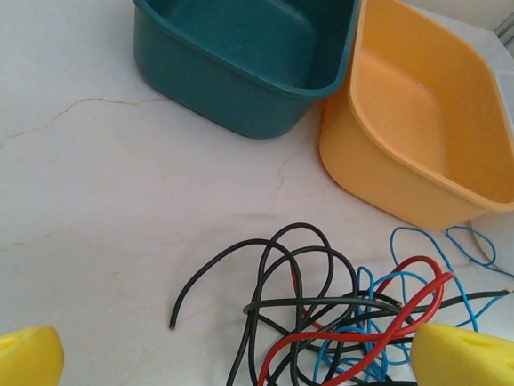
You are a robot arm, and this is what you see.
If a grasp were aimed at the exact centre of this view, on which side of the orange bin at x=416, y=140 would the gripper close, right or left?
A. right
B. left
B. left

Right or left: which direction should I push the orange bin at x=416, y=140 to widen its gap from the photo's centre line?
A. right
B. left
A. right

